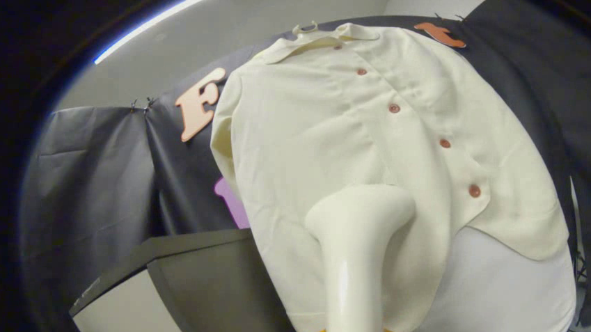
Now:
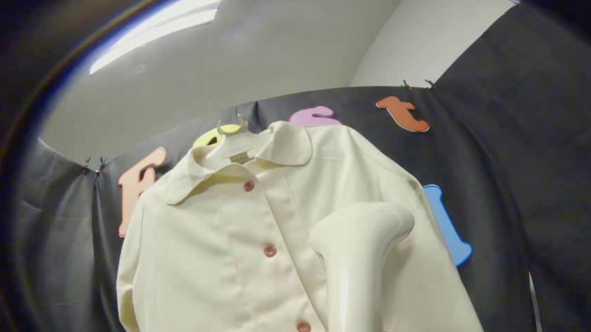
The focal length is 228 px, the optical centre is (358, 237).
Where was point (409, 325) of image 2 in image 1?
[469, 123]
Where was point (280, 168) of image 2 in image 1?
[358, 40]
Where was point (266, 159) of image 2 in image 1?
[347, 36]
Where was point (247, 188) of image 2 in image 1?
[337, 48]
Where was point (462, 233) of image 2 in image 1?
hidden
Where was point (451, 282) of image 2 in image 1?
[494, 104]
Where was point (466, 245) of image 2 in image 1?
hidden
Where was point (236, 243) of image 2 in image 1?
[334, 74]
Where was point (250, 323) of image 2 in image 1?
[350, 113]
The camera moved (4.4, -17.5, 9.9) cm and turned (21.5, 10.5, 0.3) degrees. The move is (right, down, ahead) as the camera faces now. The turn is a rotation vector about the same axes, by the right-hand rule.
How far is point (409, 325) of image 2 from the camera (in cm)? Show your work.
In image 1: (469, 123)
Lens distortion: too large to triangulate
Depth ≈ 21.6 cm
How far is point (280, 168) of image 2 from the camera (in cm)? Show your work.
In image 1: (358, 40)
Lens distortion: too large to triangulate
Depth ≈ 27.7 cm
